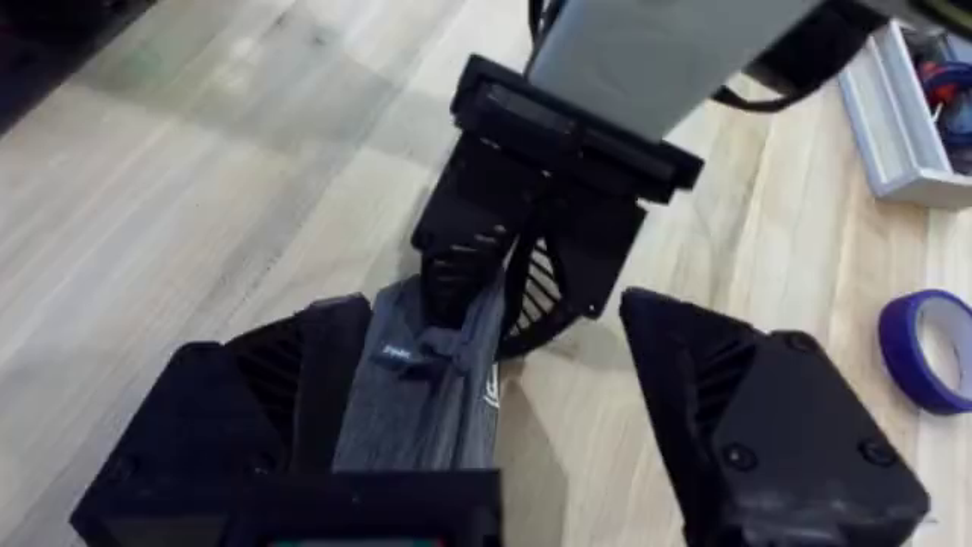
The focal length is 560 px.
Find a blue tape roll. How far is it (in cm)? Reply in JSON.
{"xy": [933, 306], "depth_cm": 45.3}
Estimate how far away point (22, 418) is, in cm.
25.0
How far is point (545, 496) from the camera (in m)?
0.312
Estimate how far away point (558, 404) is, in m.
0.334
